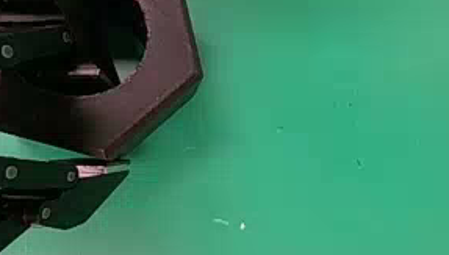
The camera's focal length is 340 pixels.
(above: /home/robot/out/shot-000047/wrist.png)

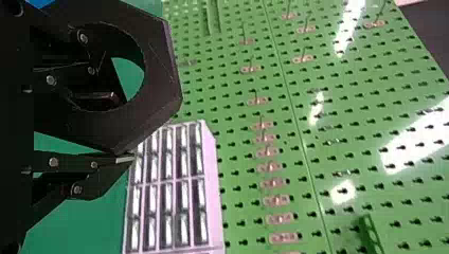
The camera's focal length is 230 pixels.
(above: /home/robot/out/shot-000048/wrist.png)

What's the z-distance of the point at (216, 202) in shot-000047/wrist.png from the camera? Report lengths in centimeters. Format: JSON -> {"value_cm": 22.5}
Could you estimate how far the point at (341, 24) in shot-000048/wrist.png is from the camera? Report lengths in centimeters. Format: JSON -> {"value_cm": 93.2}
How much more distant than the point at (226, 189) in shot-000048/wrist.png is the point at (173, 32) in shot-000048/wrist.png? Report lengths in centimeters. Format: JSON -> {"value_cm": 38.0}
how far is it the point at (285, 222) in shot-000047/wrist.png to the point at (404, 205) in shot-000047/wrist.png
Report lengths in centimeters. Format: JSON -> {"value_cm": 9.3}
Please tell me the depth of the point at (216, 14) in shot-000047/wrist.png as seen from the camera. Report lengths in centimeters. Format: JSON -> {"value_cm": 24.0}
